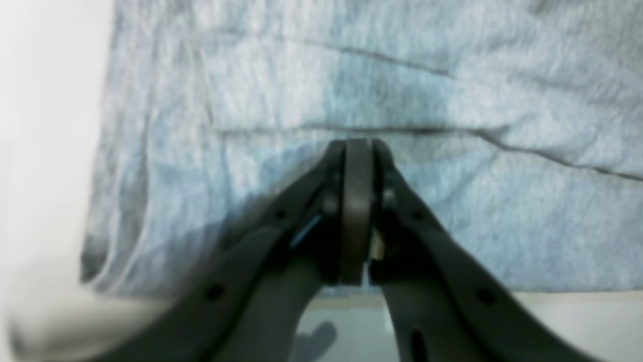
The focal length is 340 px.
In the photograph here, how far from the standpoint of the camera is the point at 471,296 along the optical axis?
0.06 m

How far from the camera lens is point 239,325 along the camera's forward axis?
61mm

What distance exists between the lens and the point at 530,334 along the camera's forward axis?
53 millimetres

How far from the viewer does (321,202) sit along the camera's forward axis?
9.1 centimetres

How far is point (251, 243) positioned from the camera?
0.08 meters

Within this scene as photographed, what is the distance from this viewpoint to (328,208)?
0.09m

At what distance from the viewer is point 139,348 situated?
0.179ft

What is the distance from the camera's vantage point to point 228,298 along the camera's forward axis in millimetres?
64
